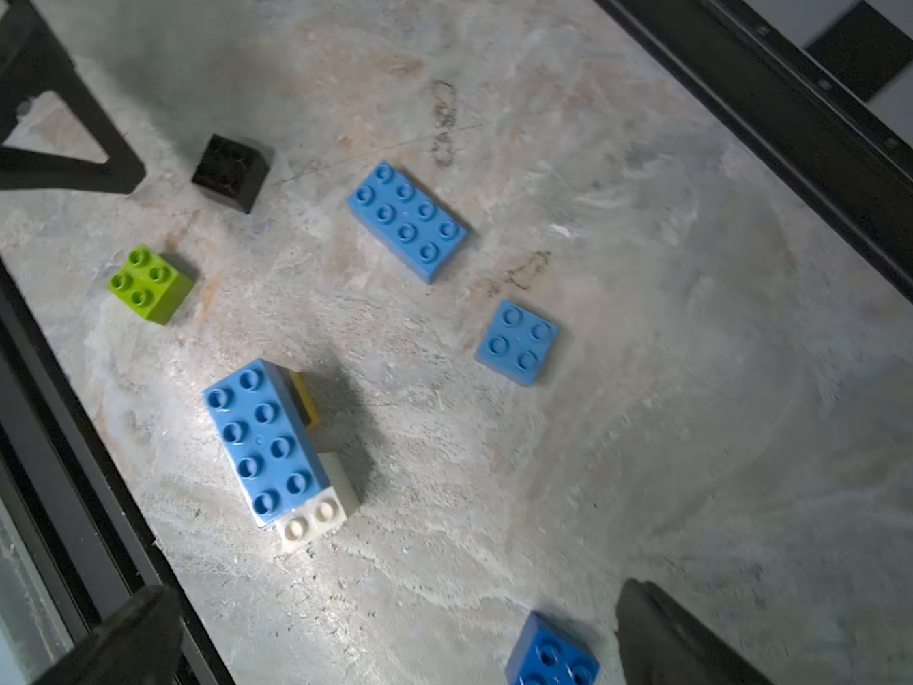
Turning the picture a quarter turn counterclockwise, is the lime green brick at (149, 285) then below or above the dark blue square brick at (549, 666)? Below.
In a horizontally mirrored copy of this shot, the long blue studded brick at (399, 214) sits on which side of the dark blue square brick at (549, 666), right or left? Right.
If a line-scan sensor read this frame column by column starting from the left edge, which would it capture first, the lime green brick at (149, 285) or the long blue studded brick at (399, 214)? The lime green brick.
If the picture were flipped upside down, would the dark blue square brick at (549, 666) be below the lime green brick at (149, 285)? No.
